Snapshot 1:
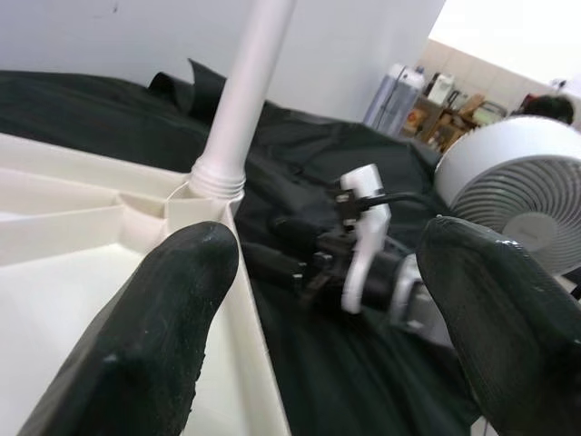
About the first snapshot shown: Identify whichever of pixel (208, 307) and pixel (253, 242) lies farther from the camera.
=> Pixel (253, 242).
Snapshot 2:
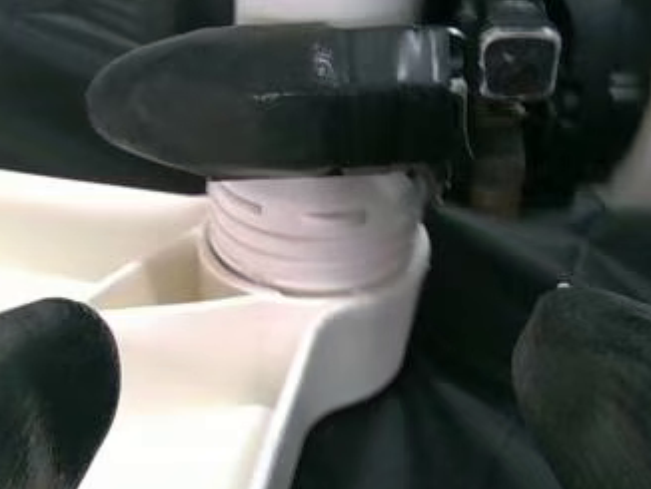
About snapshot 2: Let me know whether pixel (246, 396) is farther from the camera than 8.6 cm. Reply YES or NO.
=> YES.
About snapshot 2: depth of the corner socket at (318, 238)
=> 17.7 cm.
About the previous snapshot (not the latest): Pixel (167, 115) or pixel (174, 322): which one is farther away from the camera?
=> Pixel (167, 115).
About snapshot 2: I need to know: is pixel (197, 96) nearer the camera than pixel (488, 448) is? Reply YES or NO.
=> YES.
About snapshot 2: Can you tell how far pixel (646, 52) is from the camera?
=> 13.5 cm.
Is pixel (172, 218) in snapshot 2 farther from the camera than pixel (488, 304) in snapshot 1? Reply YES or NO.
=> YES.
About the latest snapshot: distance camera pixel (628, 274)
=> 24.4 cm.
